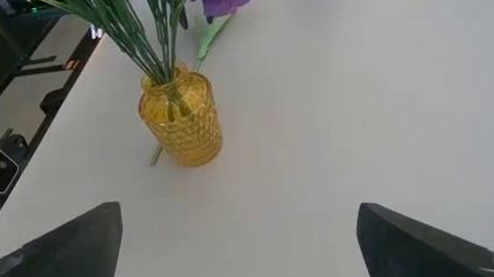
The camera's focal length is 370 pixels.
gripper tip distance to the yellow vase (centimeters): 23.9
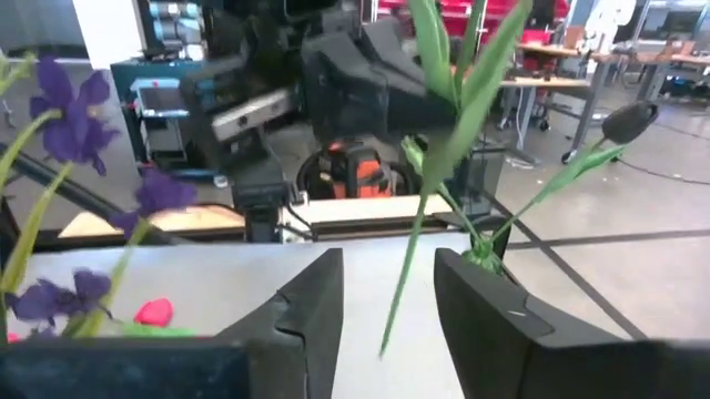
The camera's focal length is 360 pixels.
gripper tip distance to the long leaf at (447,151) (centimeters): 10.3
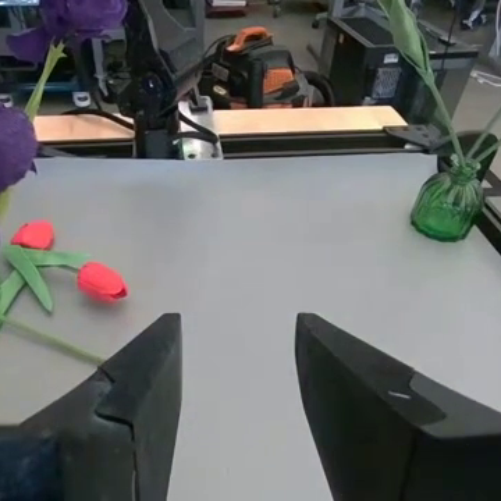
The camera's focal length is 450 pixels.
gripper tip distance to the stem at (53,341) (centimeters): 31.4
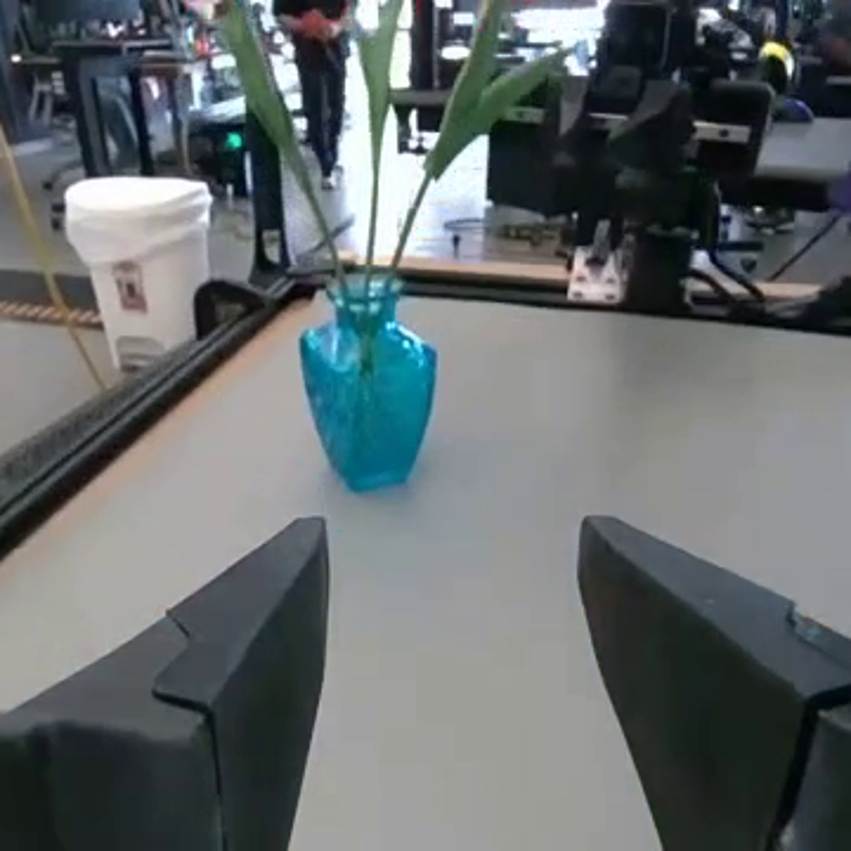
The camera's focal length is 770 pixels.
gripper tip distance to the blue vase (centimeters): 35.1
